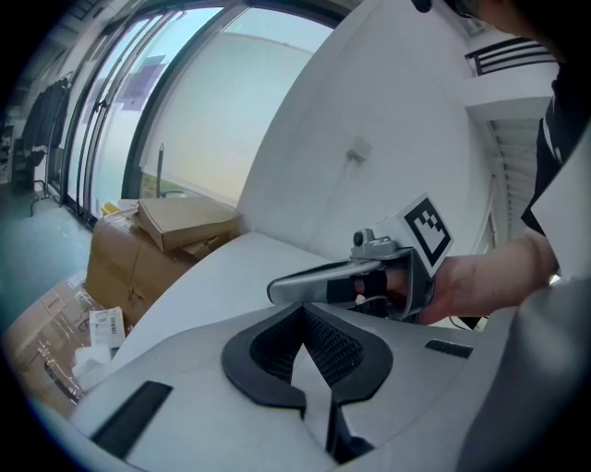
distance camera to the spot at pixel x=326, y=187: 0.55 m.
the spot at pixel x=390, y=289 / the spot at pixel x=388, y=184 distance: 0.65 m.
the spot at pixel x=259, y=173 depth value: 0.48 m.
